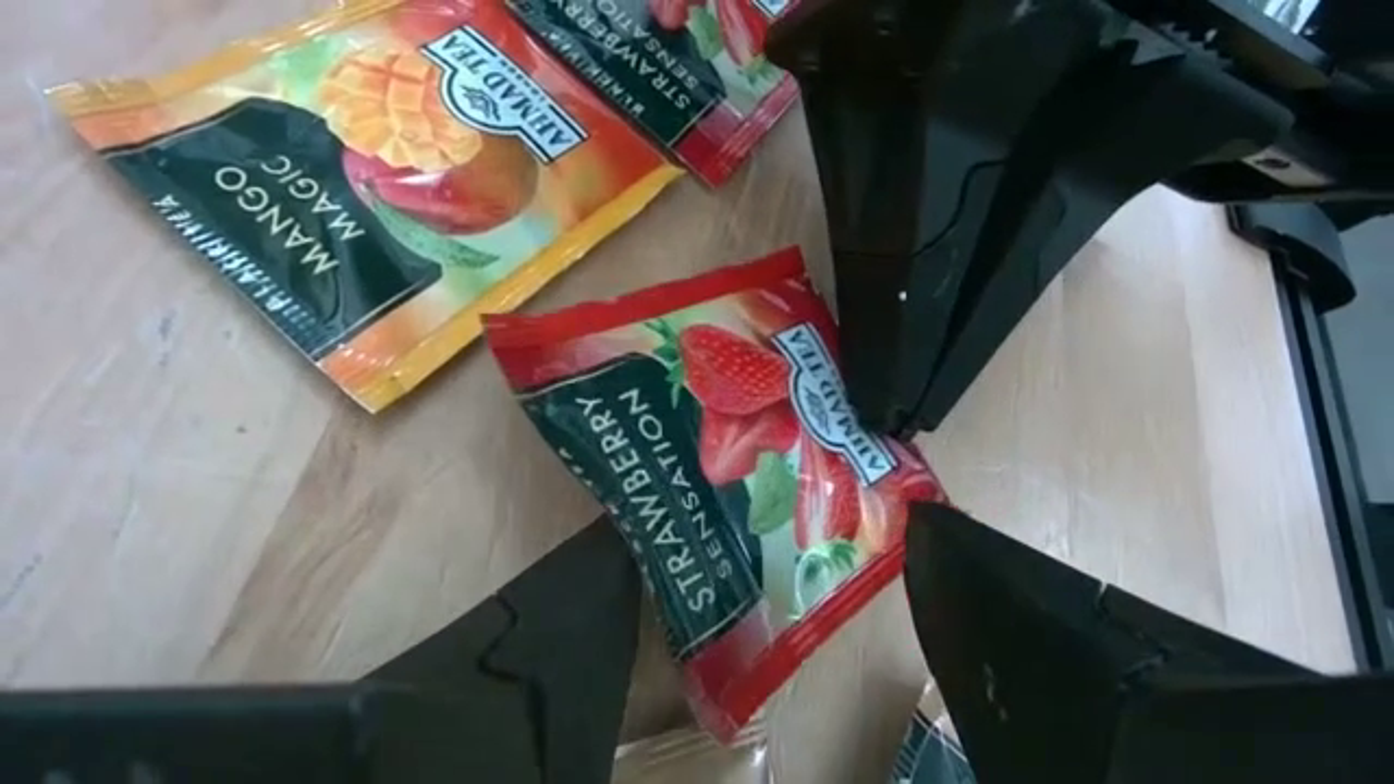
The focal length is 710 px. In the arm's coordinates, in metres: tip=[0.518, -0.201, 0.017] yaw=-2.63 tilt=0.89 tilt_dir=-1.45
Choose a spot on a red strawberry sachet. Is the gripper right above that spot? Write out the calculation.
Red strawberry sachet: at (741, 467)
Where the gripper would land: (768, 522)
Offset right in the image: about -0.005 m
Offset up in the image: about 0.007 m
Image right, in the arm's axes = (cos(yaw), sin(yaw)) = (cos(-2.63), sin(-2.63)) = (-0.872, -0.490)
Image up, in the arm's axes = (-sin(yaw), cos(yaw)) = (0.490, -0.872)
Move = offset right * image right + offset up * image up = -0.005 * (-0.872, -0.490) + 0.007 * (0.490, -0.872) = (0.008, -0.004) m
Goal = tip + move = (0.518, -0.201) + (0.008, -0.004) = (0.526, -0.205) m
Distance to move = sqrt(0.008^2 + (-0.004)^2) = 0.009 m
Lined up (within 0.02 m)? 0.009 < 0.02, so yes
